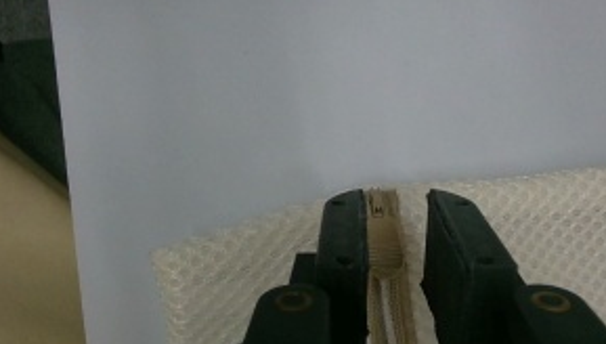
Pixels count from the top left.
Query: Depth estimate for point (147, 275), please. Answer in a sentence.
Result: It's roughly 6.0 in from the lens.
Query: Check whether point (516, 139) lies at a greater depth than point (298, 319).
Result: Yes.
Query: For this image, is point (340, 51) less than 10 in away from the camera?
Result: Yes.
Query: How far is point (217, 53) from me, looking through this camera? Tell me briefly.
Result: About 6.4 in from the camera.
